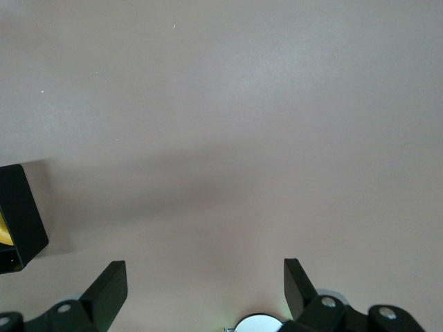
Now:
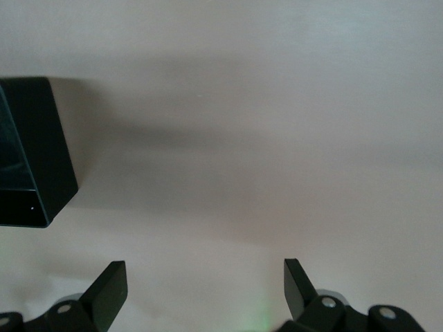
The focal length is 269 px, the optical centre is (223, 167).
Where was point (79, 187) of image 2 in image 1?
[49, 241]
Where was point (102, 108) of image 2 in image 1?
[58, 176]
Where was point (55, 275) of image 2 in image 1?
hidden
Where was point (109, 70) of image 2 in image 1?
[59, 150]
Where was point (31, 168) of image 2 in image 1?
[9, 225]
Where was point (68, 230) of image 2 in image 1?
[48, 282]
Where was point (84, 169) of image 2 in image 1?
[53, 225]
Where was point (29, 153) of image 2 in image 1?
[7, 214]
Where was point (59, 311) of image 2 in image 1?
on the gripper
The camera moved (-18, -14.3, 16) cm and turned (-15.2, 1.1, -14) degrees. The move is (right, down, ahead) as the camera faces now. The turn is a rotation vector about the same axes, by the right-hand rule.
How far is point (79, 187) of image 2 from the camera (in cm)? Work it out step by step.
In image 1: (49, 241)
Lens distortion: small
Corrected for the turn = (49, 241) rotated by (15.2, -1.1, 14) degrees = (40, 125)
Disparity in y = 125 − 187 = -62 px
Pixels from centre = 125 − 167 = -42 px
Depth = (focal length × move down − pixels from centre × move ahead) / disparity = (269 × (-14.3) − (-42) × 16) / (-62) = (-3846.7 − (-672)) / (-62) = -3174.7 / (-62) = 51.2 cm
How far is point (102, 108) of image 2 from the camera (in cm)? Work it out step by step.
In image 1: (58, 176)
Lens distortion: small
Corrected for the turn = (58, 176) rotated by (15.2, -1.1, 14) degrees = (55, 60)
Disparity in y = 60 − 108 = -48 px
Pixels from centre = 60 − 167 = -107 px
Depth = (focal length × move down − pixels from centre × move ahead) / disparity = (269 × (-14.3) − (-107) × 16) / (-48) = (-3846.7 − (-1712)) / (-48) = -2134.7 / (-48) = 44.5 cm
